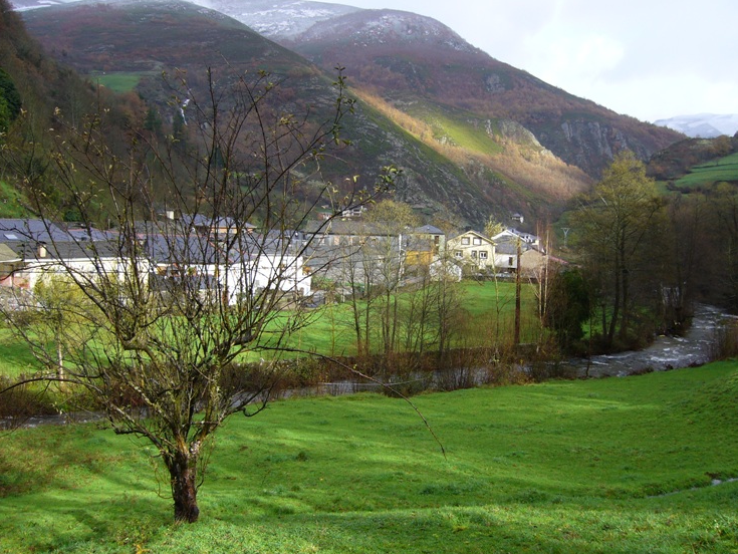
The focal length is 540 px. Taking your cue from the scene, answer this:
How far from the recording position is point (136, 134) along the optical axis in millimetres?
6298

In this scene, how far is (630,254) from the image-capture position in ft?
124

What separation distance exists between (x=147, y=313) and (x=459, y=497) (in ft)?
26.0

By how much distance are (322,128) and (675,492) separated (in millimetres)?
11304

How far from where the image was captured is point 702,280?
1810 inches

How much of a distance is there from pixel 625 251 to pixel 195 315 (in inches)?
1475

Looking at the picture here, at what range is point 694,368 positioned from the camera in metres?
30.7

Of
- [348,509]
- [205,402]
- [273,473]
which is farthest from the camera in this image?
[273,473]

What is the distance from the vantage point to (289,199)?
670 cm

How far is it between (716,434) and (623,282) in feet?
70.4

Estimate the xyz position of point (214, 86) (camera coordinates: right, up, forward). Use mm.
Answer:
(-1827, 2248, 6331)

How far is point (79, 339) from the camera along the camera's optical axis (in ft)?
26.0

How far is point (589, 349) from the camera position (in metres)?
33.5

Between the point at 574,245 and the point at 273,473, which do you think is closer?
the point at 273,473

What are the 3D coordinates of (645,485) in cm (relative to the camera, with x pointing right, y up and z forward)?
(621, -469, 1218)

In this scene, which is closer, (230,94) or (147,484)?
(230,94)

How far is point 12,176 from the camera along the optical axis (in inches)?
263

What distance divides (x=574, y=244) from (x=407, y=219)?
17253 mm

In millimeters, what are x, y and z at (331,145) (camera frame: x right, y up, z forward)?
(-480, 1704, 6931)

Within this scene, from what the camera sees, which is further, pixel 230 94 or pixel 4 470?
pixel 4 470

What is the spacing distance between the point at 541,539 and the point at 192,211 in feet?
21.4

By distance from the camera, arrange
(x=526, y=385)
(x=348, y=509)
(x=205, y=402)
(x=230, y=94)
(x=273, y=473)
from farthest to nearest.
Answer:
(x=526, y=385), (x=273, y=473), (x=348, y=509), (x=205, y=402), (x=230, y=94)

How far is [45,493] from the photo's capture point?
12300mm
